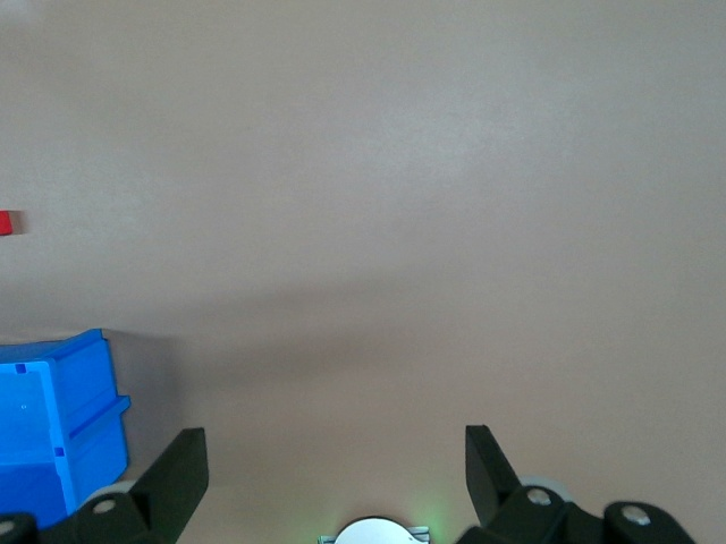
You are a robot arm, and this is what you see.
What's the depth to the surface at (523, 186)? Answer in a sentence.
I'd estimate 25.0in.
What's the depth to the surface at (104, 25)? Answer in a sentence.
I'd estimate 24.7in.
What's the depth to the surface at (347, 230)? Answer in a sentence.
I'd estimate 25.9in.
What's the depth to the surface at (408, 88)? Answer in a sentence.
I'd estimate 24.5in.
